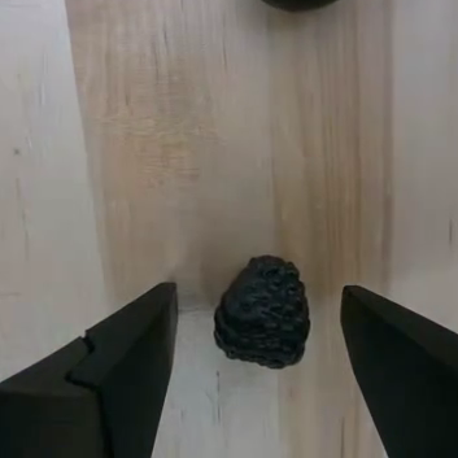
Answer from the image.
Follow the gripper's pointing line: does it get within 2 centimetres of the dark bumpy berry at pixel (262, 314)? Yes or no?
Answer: Yes
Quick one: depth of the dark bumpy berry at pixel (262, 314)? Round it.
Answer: 12 centimetres
